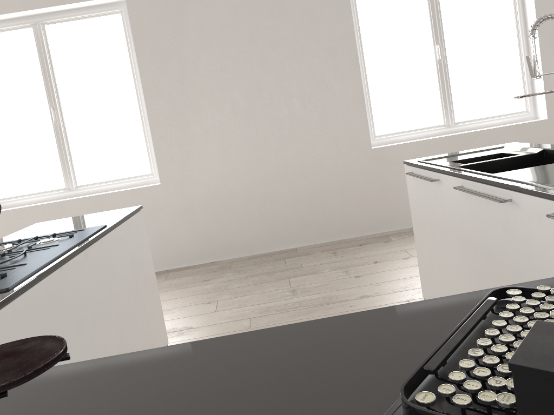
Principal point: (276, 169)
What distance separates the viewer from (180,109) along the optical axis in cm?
449

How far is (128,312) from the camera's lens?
2081mm

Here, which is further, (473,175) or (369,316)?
(473,175)

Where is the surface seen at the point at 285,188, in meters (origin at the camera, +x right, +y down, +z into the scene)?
(0.09, 0.19, 4.60)

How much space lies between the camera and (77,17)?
4.54 metres

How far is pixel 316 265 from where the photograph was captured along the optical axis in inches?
156

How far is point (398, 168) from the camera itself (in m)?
4.63

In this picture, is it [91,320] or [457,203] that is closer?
[91,320]

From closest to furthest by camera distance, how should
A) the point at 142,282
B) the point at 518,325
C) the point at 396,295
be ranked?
1. the point at 518,325
2. the point at 142,282
3. the point at 396,295

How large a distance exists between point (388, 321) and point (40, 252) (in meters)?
1.42

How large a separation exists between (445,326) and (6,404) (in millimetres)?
603

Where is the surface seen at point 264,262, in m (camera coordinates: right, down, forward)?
(-0.11, 0.84, 4.28)

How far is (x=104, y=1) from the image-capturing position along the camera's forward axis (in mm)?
4454

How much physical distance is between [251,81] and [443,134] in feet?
6.55

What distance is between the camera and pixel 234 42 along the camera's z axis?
14.6 feet

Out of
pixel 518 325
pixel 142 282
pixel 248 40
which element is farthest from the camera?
pixel 248 40

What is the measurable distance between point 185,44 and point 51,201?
6.57ft

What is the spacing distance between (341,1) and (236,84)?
125 centimetres

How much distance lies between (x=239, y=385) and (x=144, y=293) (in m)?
1.90

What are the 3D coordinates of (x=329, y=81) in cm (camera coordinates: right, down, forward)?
(49, -83, 453)

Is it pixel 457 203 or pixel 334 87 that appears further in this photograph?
pixel 334 87

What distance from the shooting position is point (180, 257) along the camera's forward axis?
15.1ft

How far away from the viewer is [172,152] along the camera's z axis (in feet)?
14.8
